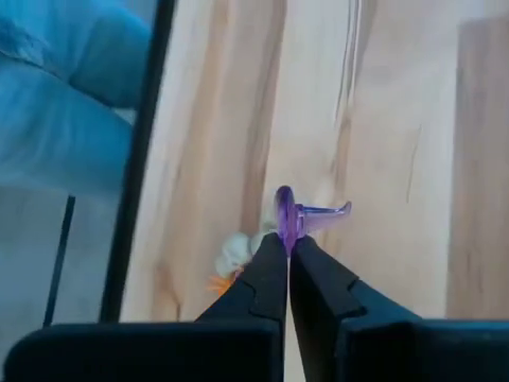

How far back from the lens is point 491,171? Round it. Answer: around 0.13 meters
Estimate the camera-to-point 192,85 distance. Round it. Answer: around 0.23 meters
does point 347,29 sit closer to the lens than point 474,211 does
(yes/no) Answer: no
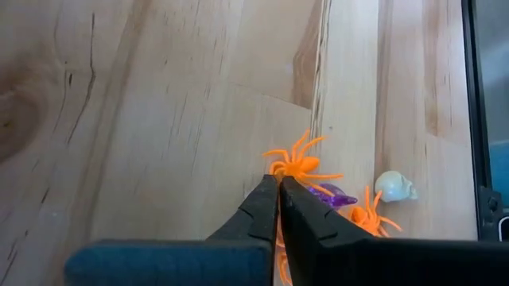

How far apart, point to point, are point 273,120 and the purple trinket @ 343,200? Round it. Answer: around 0.05 meters
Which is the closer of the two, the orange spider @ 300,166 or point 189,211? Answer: point 189,211
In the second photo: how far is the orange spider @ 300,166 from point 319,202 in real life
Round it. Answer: around 0.04 meters
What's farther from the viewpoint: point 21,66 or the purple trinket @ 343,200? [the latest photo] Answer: the purple trinket @ 343,200
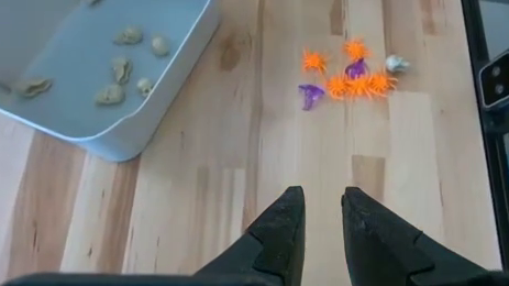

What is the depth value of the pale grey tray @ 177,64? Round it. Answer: around 0.29 meters
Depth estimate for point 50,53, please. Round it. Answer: around 0.34 meters
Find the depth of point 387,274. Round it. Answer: around 0.07 meters
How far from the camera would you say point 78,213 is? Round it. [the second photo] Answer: around 0.08 meters
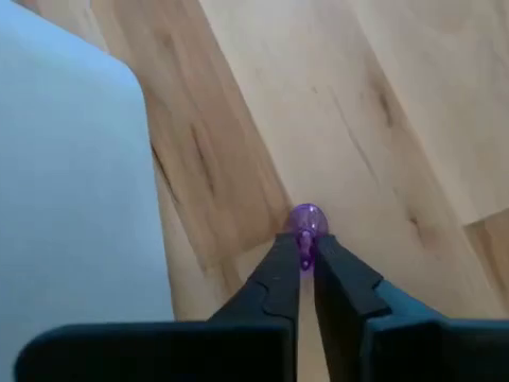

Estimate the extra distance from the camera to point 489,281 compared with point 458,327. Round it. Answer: around 0.04 meters
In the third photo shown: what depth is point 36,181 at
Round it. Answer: around 0.30 meters
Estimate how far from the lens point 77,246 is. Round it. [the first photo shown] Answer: around 1.61 meters
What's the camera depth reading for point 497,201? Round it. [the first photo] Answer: around 0.13 meters
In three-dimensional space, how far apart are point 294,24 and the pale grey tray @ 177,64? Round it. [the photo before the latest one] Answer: around 0.14 meters
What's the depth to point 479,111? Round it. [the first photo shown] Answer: around 0.14 meters
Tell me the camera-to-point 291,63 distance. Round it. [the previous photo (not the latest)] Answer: around 0.34 meters
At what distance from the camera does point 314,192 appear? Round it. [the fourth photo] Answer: around 0.09 meters
